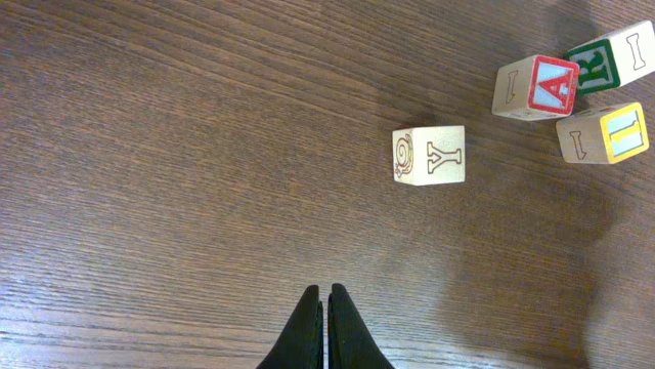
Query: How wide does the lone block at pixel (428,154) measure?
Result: ~1.5 inches
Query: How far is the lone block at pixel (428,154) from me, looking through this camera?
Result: ~6.9 inches
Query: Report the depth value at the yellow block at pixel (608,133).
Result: ~7.6 inches
